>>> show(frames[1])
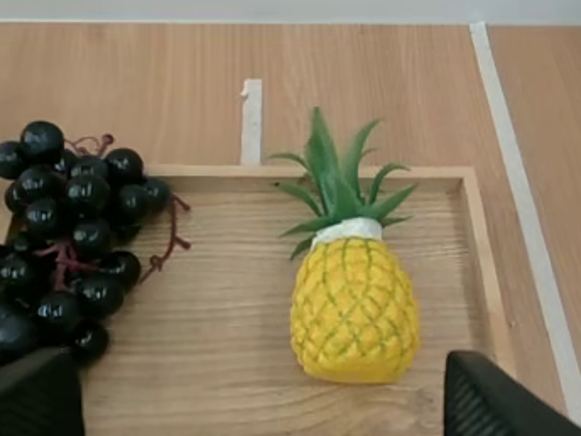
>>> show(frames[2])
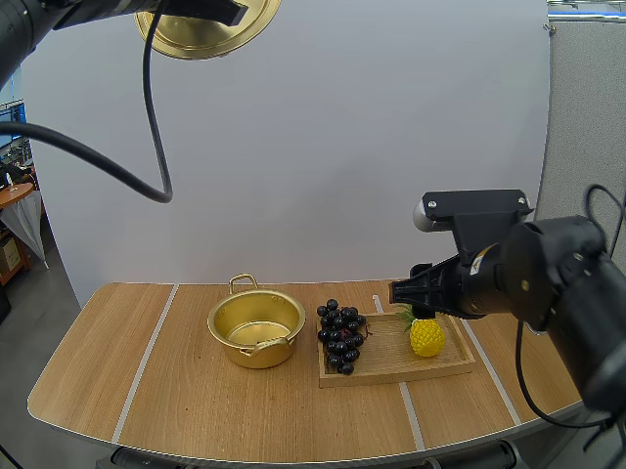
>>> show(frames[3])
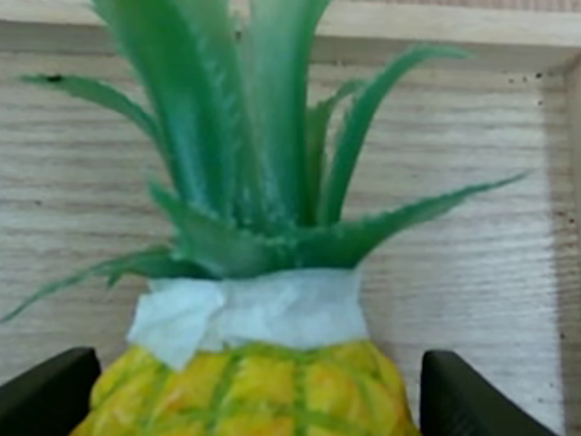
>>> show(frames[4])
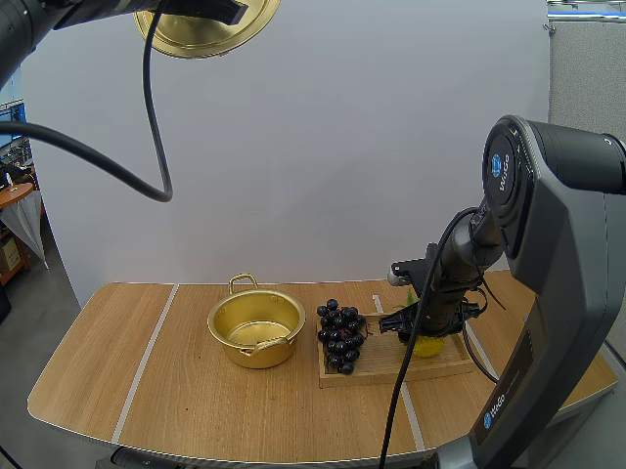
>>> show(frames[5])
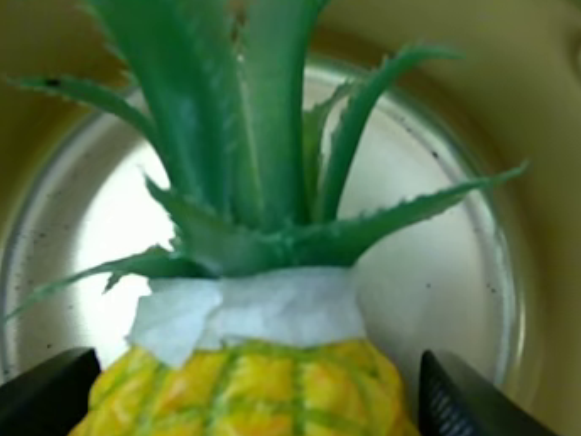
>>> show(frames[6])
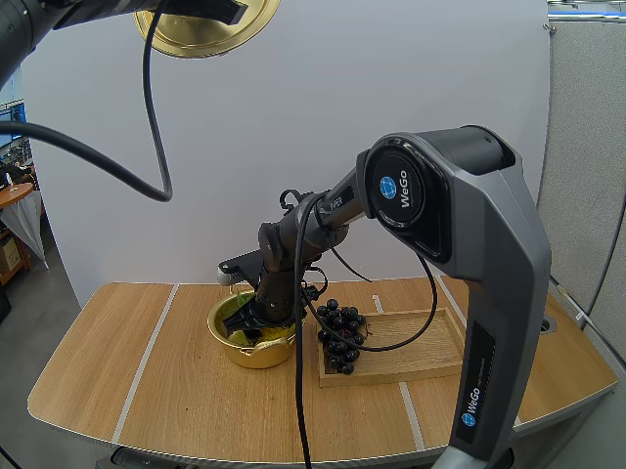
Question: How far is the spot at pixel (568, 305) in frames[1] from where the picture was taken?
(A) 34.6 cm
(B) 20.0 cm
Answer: (A)

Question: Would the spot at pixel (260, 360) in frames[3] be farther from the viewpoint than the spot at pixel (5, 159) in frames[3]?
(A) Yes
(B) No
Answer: (B)

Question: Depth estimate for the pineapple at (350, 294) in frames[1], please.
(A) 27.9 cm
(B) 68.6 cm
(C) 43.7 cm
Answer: (A)

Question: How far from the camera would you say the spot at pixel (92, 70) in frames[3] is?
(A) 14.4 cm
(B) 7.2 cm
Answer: (A)

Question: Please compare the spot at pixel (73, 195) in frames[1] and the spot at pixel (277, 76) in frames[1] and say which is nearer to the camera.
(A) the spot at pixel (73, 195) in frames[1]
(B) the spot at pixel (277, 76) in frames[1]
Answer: (A)

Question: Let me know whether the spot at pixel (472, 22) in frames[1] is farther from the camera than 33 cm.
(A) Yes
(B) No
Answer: (A)

